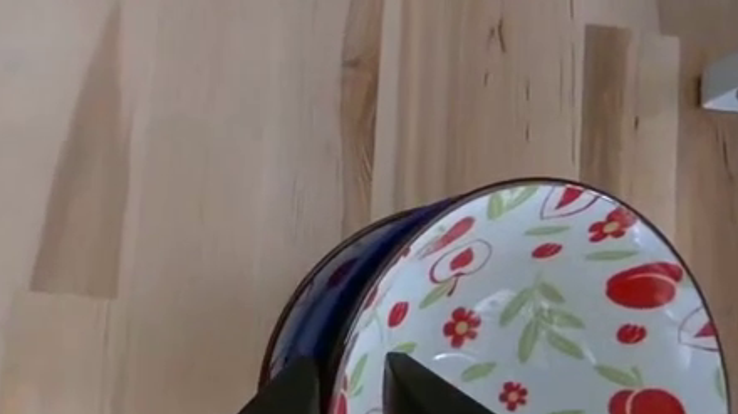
(1) What distance along the pointing axis separates the jaws from the top floral bowl at 586,317, in cm? A rough figure will do.
Solution: 3 centimetres
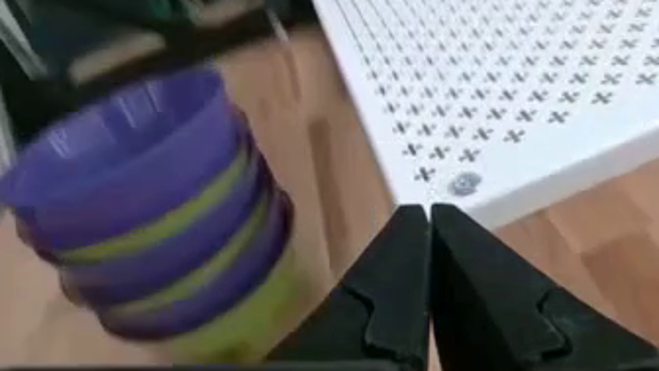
(2) What distance along the pointing axis separates the jaws from the top bowl at 128,169, in cm? A rough figure will do.
Solution: 14 centimetres
